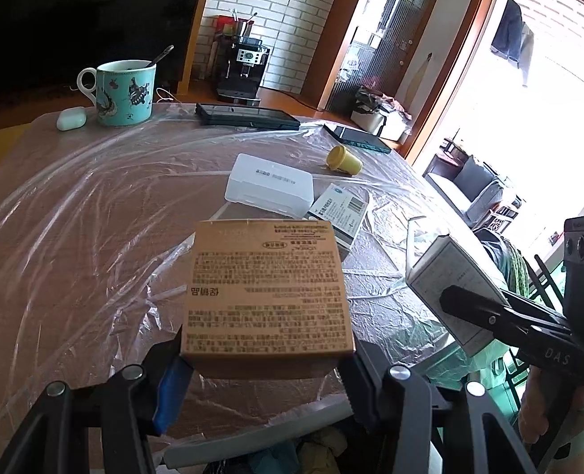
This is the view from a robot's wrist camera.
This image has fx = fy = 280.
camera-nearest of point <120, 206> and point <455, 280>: Point <455, 280>
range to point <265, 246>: 10 cm
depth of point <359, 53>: 150 cm
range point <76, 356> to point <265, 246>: 12 cm
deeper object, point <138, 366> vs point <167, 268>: Point <167, 268>
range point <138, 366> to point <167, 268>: 11 cm
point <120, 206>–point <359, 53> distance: 188 cm
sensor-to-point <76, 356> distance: 11 cm
